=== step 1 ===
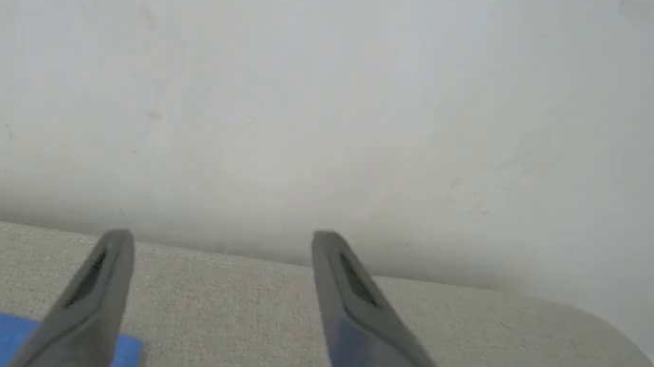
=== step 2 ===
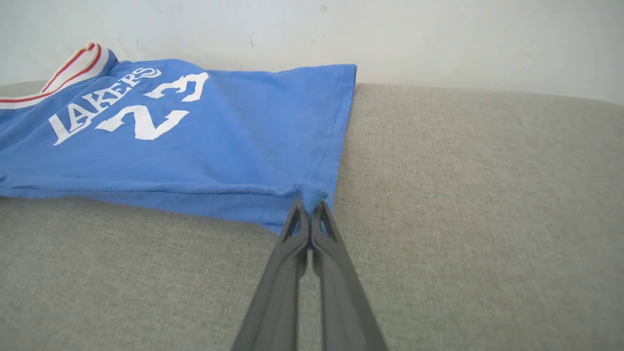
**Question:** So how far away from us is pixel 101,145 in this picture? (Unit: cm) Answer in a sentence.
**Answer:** The camera is 22.4 cm from pixel 101,145.

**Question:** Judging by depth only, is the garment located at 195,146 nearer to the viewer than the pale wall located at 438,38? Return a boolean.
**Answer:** True

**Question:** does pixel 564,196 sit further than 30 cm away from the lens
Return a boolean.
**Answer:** False

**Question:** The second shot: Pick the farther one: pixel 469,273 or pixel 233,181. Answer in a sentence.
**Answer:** My answer is pixel 233,181.

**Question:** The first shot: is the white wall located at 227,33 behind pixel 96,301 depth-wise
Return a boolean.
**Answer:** True

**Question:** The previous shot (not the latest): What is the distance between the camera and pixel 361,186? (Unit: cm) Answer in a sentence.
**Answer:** I'd say 44.9 cm.

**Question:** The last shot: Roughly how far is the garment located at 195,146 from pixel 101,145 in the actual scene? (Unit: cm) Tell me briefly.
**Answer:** roughly 9.7 cm

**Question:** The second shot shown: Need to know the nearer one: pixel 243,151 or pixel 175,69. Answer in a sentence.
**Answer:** That's pixel 243,151.

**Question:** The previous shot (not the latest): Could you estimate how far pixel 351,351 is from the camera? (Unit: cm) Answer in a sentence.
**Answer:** I'd say 8.7 cm.

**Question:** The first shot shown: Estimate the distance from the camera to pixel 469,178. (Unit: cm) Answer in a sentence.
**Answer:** The depth is 44.9 cm.

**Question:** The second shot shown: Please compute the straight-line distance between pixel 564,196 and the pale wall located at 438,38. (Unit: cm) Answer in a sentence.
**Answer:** That's roughly 28.9 cm.

